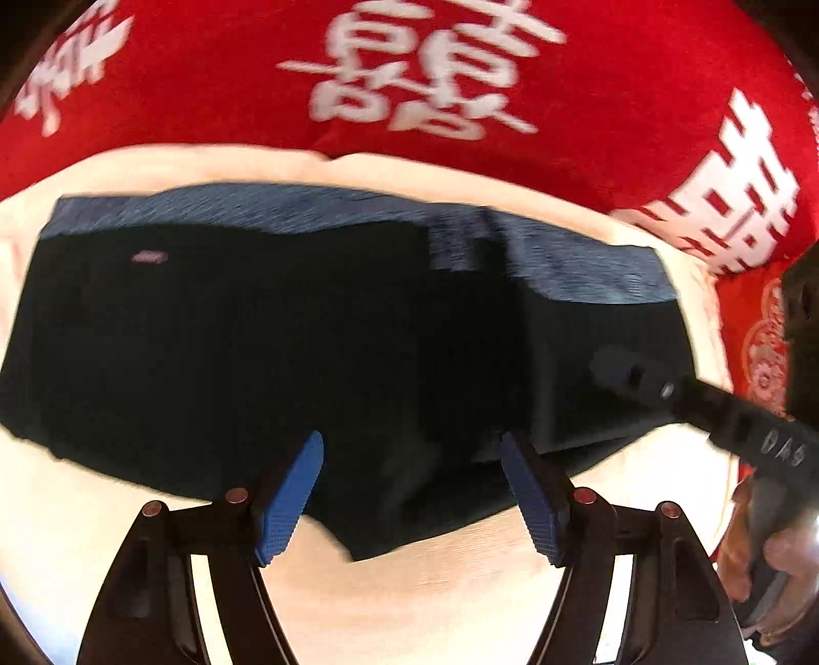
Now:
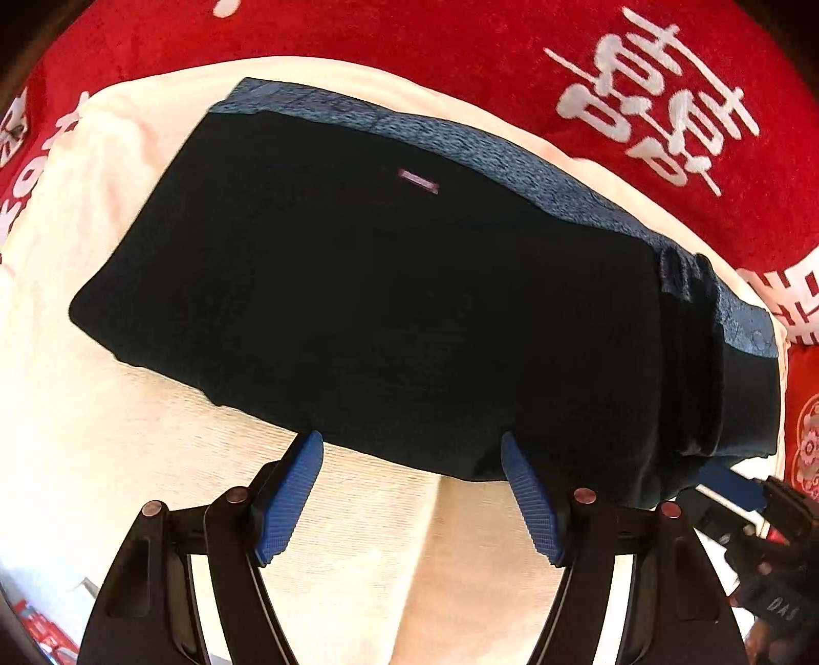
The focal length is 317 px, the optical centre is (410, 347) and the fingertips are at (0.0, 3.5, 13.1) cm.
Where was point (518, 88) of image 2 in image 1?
[270, 112]
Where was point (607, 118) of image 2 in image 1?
[361, 103]
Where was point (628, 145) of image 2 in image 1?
[390, 120]
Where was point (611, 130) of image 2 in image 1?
[368, 112]
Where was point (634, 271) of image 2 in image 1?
[390, 257]
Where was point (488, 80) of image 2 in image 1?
[242, 116]
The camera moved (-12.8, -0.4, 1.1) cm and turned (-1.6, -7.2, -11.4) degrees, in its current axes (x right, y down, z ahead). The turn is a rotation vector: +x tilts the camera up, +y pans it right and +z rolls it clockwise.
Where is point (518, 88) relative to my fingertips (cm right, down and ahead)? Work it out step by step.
In image 1: (270, 112)
Lens distortion: too large to triangulate
Depth by eye ≈ 16.4 cm
Right of the camera ≈ 7.9 cm
Down from the camera ≈ -19.0 cm
Offset = (right, down, depth) - fingertips = (7.9, -19.0, 16.4) - (0.0, 3.5, 13.1) = (7.9, -22.5, 3.3) cm
Between the fingers? no
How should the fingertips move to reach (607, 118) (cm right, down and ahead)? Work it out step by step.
In image 1: (361, 103)
Lens distortion: too large to triangulate
Depth by eye ≈ 15.6 cm
Right of the camera ≈ 14.8 cm
Down from the camera ≈ -17.2 cm
Offset = (right, down, depth) - fingertips = (14.8, -17.2, 15.6) - (0.0, 3.5, 13.1) = (14.8, -20.7, 2.5) cm
Between the fingers? no
